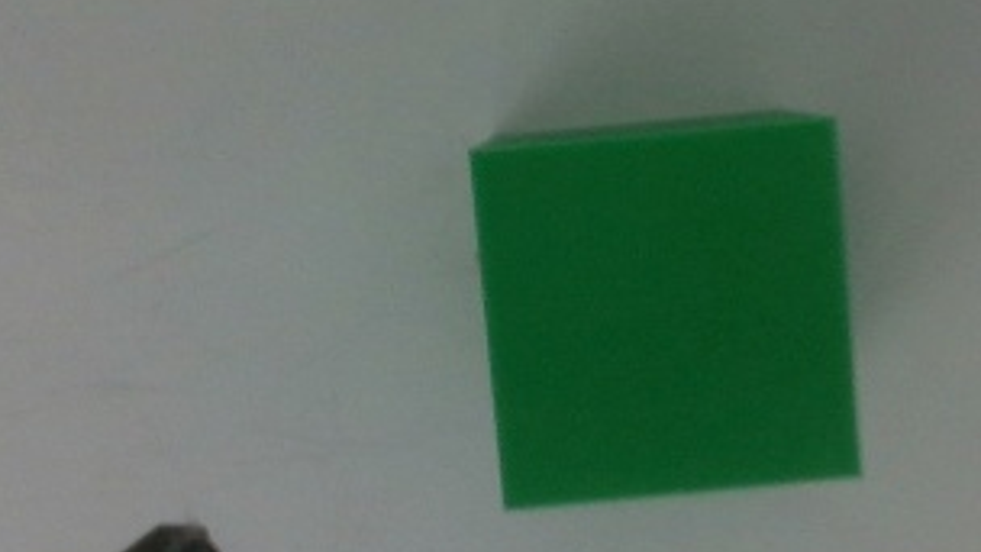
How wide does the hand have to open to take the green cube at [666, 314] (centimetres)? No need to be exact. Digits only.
5

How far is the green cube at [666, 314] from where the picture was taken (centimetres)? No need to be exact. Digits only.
20

